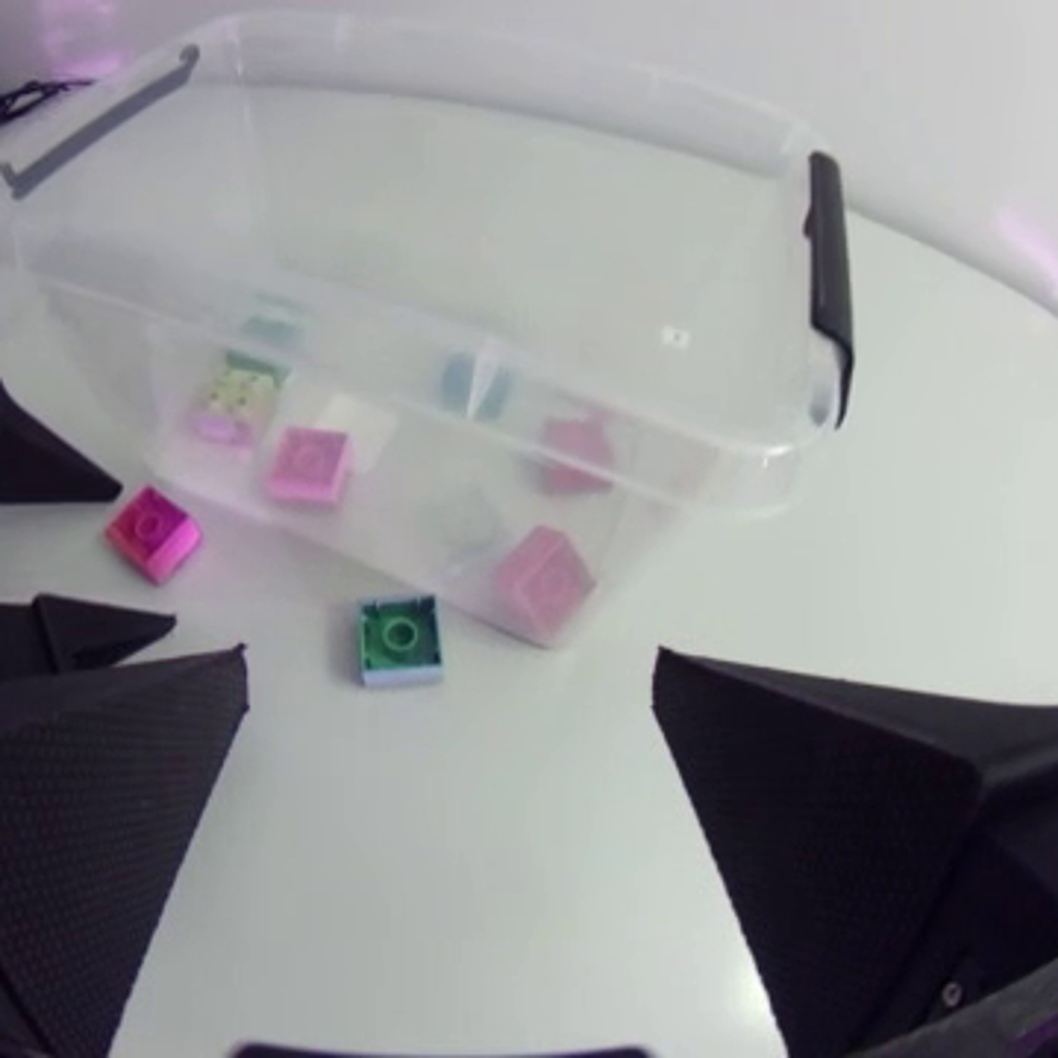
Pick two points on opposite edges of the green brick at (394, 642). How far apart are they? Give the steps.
Actual size ≈ 3.3 cm
Edges: (357, 642), (439, 642)
Size in the image = 439 - 357 = 82 px
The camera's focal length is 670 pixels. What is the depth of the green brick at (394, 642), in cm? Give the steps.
Distance = focal length × actual size / size in the image = 670 × 3.3 / 82 = 27.0 cm
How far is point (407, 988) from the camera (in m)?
0.198
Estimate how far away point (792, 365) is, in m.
0.143
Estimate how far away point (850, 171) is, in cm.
48.2
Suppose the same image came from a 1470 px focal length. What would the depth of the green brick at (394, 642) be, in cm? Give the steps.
Distance = focal length × actual size / size in the image = 1470 × 3.3 / 82 = 59.2 cm
